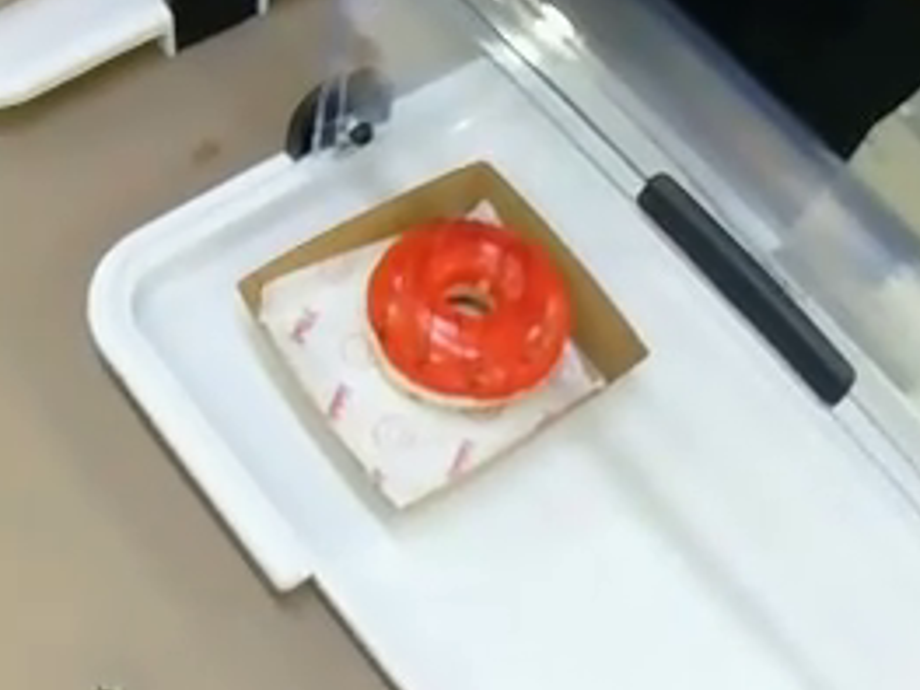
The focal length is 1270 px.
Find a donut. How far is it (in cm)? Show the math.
Location: (470, 309)
Edges: (369, 313), (571, 313)
Span in the image = 571 - 369 = 202 px
Physical span ≈ 9.1 cm
Depth = focal length · physical span / span in the image = 1270 · 9.1 / 202 = 57.2 cm
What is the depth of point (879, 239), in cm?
43.8
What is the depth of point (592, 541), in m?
0.550
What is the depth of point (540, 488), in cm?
55.8
